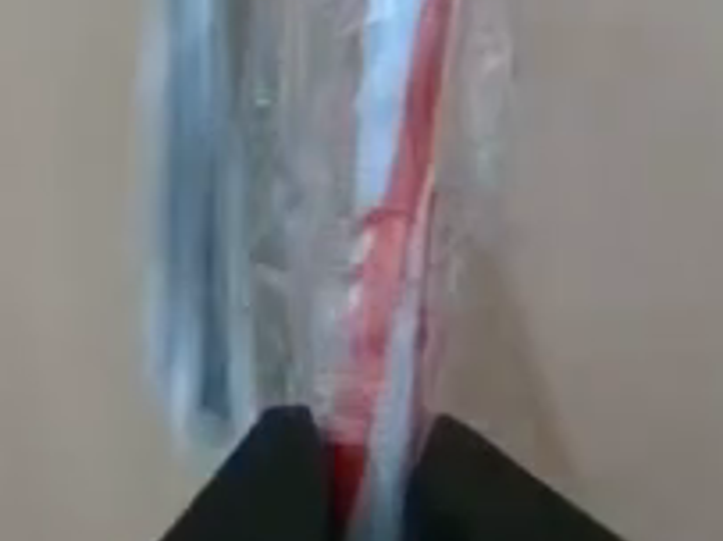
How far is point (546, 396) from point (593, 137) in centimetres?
3.3

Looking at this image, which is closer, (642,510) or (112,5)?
(642,510)

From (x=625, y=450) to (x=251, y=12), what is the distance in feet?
0.238

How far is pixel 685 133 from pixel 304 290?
5.2 cm

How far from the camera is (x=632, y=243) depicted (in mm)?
145

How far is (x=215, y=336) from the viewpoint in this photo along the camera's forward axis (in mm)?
144

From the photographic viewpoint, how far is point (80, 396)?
0.489ft

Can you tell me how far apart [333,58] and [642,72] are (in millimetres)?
39

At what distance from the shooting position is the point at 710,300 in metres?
0.143

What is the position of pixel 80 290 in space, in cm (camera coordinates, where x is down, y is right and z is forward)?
(0.3, -3.8, 15.2)

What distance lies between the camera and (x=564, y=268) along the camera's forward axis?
0.146 m

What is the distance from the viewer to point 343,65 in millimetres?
144

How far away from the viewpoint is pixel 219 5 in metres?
0.152

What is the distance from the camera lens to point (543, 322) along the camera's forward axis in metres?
0.145

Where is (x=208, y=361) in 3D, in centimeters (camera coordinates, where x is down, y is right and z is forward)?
(1.1, -2.0, 14.4)
